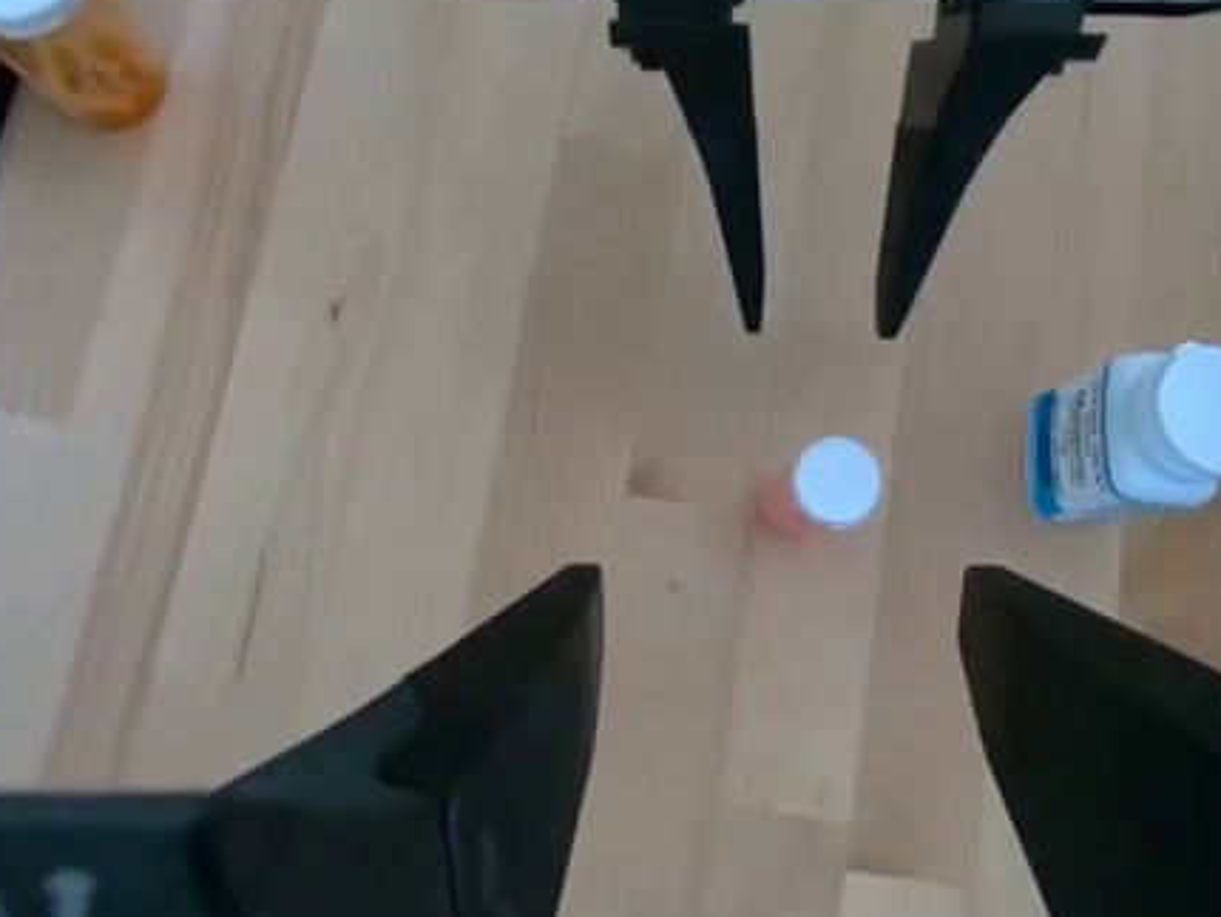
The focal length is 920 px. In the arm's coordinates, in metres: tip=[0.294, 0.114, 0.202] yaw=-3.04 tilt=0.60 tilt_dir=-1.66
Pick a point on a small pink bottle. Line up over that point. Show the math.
Small pink bottle: at (822, 498)
Spot straight below the gripper: (637, 651)
Gap right in the image ~ 0.050 m
Gap up in the image ~ 0.043 m
Image right, in the arm's axes = (cos(yaw), sin(yaw)) = (cos(-3.04), sin(-3.04)) = (-0.995, -0.101)
Image up, in the arm's axes = (-sin(yaw), cos(yaw)) = (0.101, -0.995)
Move = gap right * image right + gap up * image up = 0.050 * (-0.995, -0.101) + 0.043 * (0.101, -0.995) = (-0.045, -0.048) m
New position = tip + move = (0.294, 0.114) + (-0.045, -0.048) = (0.249, 0.066) m
Distance to move = sqrt((-0.045)**2 + (-0.048)**2) = 0.066 m
Already lined up (within 0.02 m)? 0.066 >= 0.02, so no
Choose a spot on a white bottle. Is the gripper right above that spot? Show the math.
White bottle: at (1157, 427)
Spot straight below the gripper: (637, 651)
Gap right in the image ~ 0.146 m
Gap up in the image ~ 0.063 m
Image right, in the arm's axes = (cos(yaw), sin(yaw)) = (cos(-3.04), sin(-3.04)) = (-0.995, -0.101)
Image up, in the arm's axes = (-sin(yaw), cos(yaw)) = (0.101, -0.995)
Move = gap right * image right + gap up * image up = 0.146 * (-0.995, -0.101) + 0.063 * (0.101, -0.995) = (-0.139, -0.077) m
New position = tip + move = (0.294, 0.114) + (-0.139, -0.077) = (0.155, 0.037) m
Distance to move = sqrt((-0.139)**2 + (-0.077)**2) = 0.159 m
Lined up (within 0.02 m)? 0.159 >= 0.02, so no
